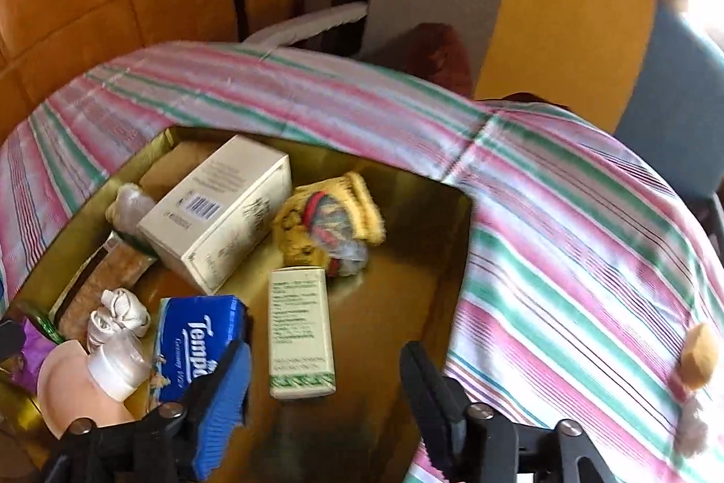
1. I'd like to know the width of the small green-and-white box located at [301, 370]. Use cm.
Around 3.1 centimetres across.
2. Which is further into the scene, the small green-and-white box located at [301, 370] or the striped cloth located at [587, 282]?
The more distant is the striped cloth.
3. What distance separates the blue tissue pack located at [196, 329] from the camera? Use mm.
That's 167 millimetres.
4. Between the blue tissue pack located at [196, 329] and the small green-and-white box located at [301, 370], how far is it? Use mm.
roughly 63 millimetres
